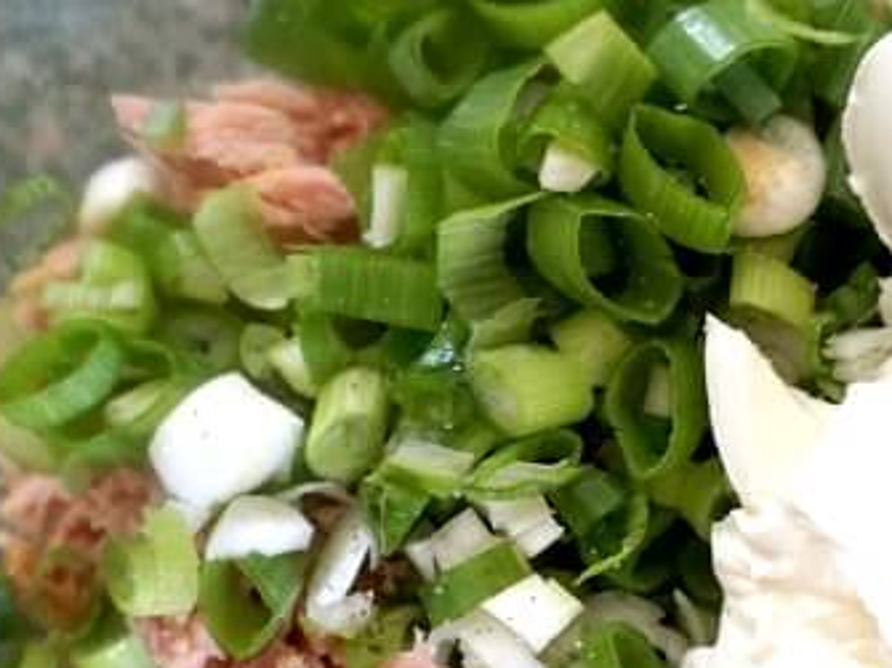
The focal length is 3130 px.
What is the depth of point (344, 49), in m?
0.292
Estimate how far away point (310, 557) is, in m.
0.280
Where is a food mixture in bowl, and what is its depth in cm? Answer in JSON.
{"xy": [651, 658], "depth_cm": 27.2}
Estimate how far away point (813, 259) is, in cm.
27.6
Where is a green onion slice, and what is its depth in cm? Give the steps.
Pixel: (680, 176)
Endpoints: (637, 110), (728, 248)
Span in the image = sqrt((728 - 637)^2 + (248 - 110)^2) = 165 px
True span ≈ 1.4 cm
Distance from the camera = focal length * true span / span in the image = 3130 * 1.4 / 165 = 26.6 cm
